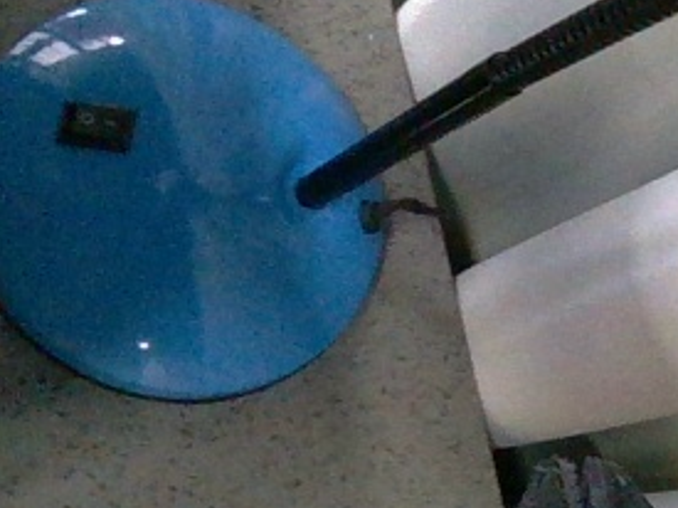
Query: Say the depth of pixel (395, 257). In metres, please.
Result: 0.375 m
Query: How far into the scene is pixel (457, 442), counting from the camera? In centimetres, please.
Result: 36.3 cm
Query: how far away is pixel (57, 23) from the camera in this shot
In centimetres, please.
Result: 33.1 cm
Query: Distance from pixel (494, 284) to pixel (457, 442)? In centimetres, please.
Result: 6.1 cm
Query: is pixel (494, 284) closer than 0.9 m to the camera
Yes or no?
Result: Yes
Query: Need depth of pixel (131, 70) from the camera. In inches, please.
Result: 12.9 in
